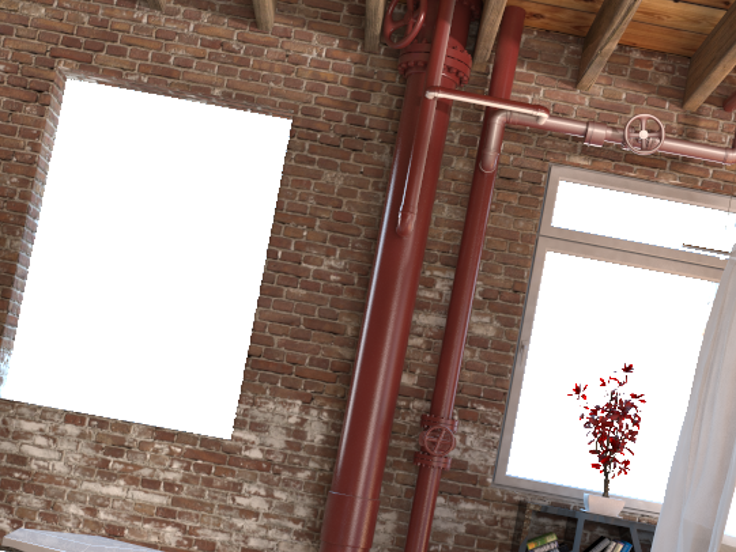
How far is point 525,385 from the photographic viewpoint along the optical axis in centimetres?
650

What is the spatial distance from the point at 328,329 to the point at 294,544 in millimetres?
1160

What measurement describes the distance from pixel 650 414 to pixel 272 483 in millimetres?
2087

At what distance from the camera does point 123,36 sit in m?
6.65

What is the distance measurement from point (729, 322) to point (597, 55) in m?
1.89

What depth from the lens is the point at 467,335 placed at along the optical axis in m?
6.45

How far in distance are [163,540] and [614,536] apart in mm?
2402

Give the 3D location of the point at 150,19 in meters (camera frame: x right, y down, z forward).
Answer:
(-1.18, -1.37, 6.66)

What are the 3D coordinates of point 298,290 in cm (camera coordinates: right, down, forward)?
(-37, 8, 647)

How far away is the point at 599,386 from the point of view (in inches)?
256

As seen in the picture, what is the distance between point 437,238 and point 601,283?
3.09 ft

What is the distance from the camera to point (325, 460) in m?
6.35

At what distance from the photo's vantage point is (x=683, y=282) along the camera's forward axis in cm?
658

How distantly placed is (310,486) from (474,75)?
2388 millimetres

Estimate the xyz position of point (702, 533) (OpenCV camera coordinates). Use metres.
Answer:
(1.34, 1.03, 4.69)

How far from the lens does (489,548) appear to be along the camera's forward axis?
629 centimetres

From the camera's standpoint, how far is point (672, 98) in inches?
261

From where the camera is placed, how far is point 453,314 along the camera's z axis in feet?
20.4

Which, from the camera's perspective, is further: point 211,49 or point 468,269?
point 211,49

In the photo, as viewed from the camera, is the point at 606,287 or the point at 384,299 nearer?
the point at 384,299

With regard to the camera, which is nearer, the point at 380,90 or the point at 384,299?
the point at 384,299
